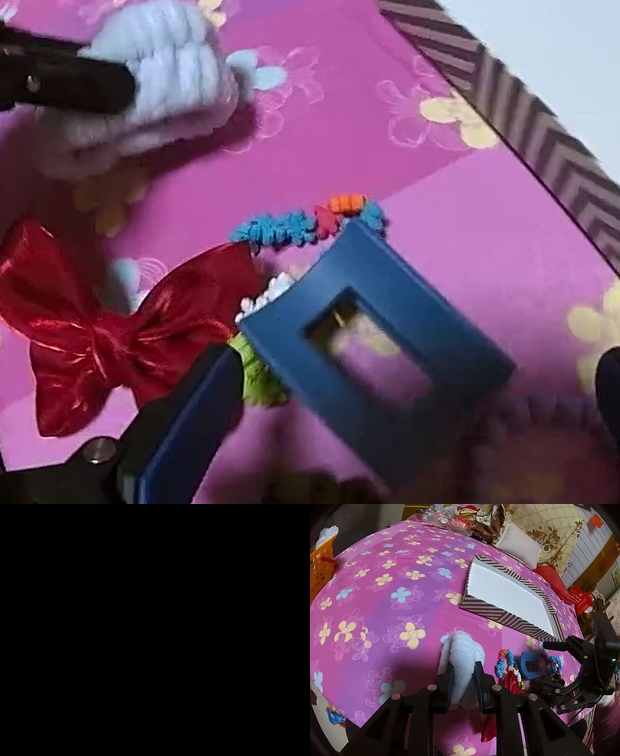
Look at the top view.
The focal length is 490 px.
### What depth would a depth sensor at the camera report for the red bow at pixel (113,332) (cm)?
Around 15.6 centimeters.

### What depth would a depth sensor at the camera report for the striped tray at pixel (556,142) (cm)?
Around 14.3 centimeters.

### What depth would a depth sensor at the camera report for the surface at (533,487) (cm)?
Around 13.1 centimeters.

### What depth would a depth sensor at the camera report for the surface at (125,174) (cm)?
Around 20.7 centimeters.

